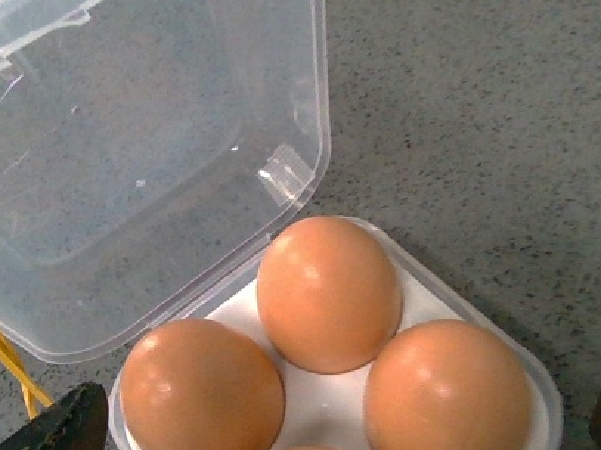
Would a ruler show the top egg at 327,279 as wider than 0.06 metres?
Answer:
No.
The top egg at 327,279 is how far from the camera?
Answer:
0.158 metres.
